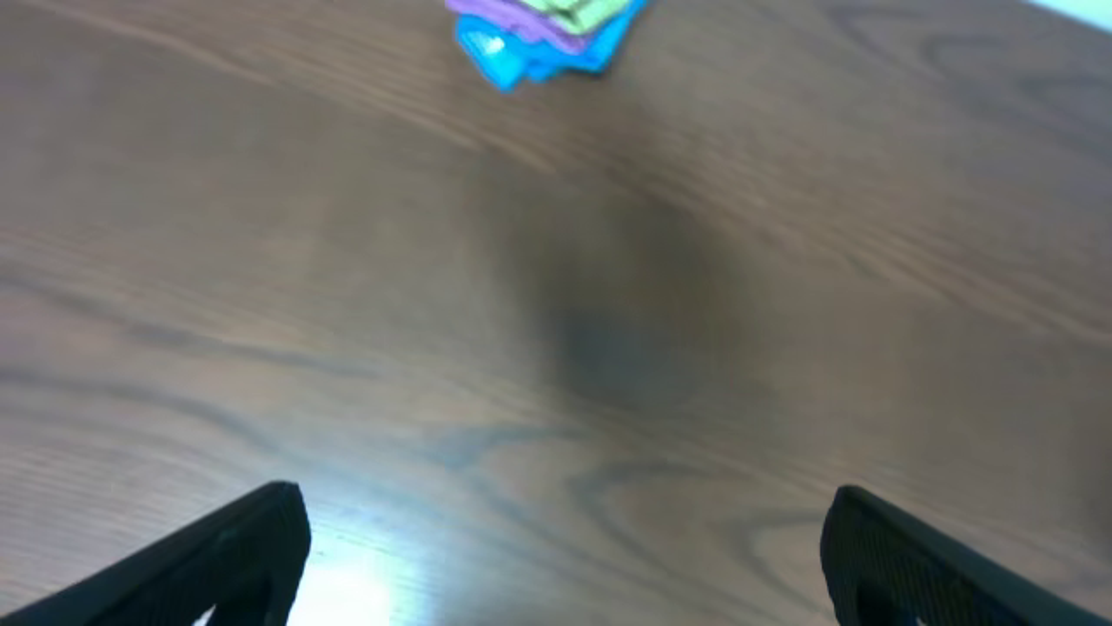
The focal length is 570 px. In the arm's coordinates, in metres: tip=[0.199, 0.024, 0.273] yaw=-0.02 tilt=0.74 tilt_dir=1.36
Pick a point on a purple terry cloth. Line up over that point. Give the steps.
Purple terry cloth: pixel (530, 33)
Spot straight below the gripper: (482, 479)
Error right in the picture ≈ 0.020 m
Error up in the picture ≈ 0.310 m
Picture right, in the arm's axes = (cos(yaw), sin(yaw)) = (cos(-0.02), sin(-0.02)) = (1.000, -0.020)
Picture up, in the arm's axes = (-sin(yaw), cos(yaw)) = (0.020, 1.000)
Move = error right · picture right + error up · picture up = 0.020 · (1.000, -0.020) + 0.310 · (0.020, 1.000) = (0.026, 0.310) m
Goal = tip + move = (0.199, 0.024) + (0.026, 0.310) = (0.225, 0.334) m
Length of the move = √(0.026² + 0.310²) = 0.311 m
Already lined up (within 0.02 m)? 0.311 ≥ 0.02, so no
